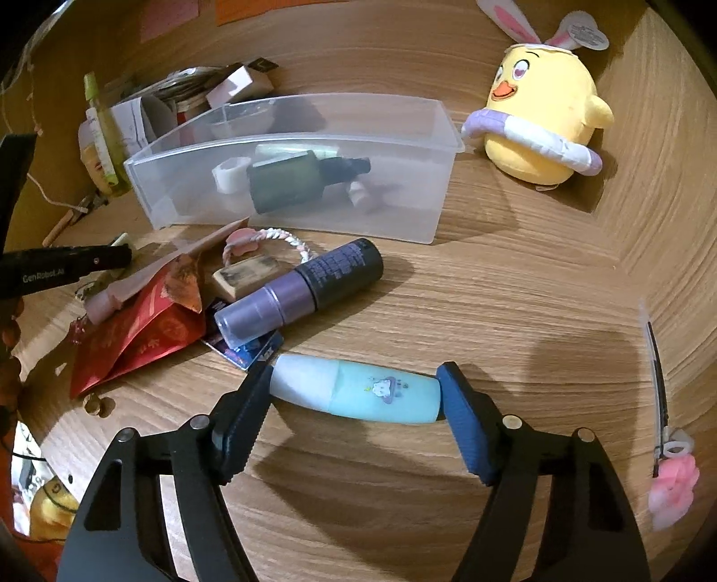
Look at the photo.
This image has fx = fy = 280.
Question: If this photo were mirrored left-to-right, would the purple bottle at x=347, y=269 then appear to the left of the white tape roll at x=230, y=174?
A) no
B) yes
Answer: B

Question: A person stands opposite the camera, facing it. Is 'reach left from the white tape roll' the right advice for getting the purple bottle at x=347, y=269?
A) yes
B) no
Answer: A

